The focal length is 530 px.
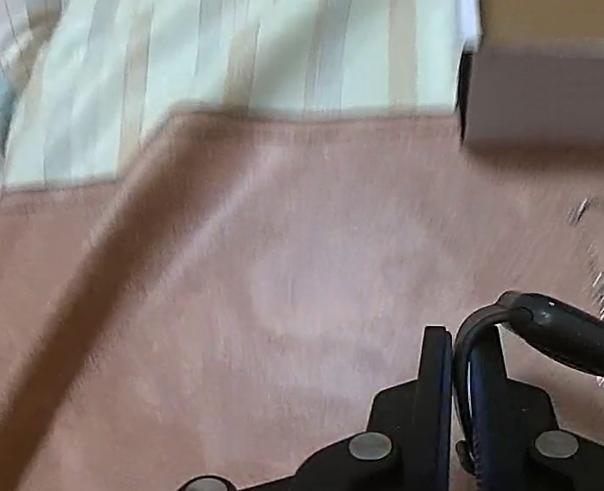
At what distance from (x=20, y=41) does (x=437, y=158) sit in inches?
11.08

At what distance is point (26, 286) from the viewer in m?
0.247

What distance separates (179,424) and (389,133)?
0.510ft

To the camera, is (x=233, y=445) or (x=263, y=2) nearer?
(x=233, y=445)

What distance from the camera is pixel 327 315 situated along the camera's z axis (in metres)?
0.210

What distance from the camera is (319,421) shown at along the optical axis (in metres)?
0.198

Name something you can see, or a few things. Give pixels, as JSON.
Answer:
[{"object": "stiff watch", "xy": [582, 321]}]

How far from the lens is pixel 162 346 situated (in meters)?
0.221

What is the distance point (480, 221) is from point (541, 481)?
0.501 feet

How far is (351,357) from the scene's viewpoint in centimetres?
20.3

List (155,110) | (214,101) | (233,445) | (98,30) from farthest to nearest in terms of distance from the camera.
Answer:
(98,30) > (155,110) > (214,101) > (233,445)

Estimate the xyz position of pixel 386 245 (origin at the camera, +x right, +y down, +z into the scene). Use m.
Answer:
(0.034, 0.000, 0.214)

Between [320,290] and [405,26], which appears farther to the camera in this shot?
[405,26]

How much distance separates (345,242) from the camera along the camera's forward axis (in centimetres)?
21.8

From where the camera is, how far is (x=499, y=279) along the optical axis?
19.8cm

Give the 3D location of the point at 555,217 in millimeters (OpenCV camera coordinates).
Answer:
(103, -11, 200)

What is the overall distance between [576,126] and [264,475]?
19.2 cm

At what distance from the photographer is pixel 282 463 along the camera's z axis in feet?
0.644
